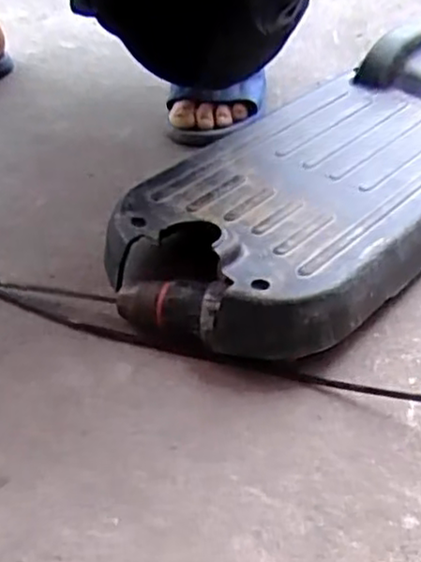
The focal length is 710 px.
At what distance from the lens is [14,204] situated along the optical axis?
2.317 feet

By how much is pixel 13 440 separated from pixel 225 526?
0.536 feet

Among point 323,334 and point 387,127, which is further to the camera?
point 387,127

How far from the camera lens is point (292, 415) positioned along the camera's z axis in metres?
0.52

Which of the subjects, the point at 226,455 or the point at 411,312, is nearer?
the point at 226,455

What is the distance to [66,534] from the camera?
0.45 m

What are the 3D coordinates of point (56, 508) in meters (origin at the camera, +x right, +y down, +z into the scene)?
(-0.100, 0.148, 0.464)

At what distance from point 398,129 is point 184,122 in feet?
0.77

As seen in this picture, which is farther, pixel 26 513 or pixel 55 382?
pixel 55 382

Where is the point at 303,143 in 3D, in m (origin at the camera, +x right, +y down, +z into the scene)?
(0.091, -0.135, 0.688)

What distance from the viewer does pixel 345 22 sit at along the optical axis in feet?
3.31

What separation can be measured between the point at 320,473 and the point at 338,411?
0.05 m

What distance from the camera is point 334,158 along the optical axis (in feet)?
2.18

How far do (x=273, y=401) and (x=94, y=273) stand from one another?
208 millimetres

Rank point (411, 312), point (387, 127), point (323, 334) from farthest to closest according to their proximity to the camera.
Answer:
point (387, 127) → point (411, 312) → point (323, 334)

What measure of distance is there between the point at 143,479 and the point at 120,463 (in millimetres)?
22

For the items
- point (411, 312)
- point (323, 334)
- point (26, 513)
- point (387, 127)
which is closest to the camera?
point (26, 513)

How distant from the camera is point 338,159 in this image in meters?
0.66

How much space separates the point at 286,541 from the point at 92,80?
62.6 centimetres

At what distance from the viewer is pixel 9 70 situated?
878 mm

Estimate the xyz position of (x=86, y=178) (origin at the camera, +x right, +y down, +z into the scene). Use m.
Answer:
(-0.128, -0.106, 0.746)

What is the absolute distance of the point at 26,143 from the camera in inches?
30.54

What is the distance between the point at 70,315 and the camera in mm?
590
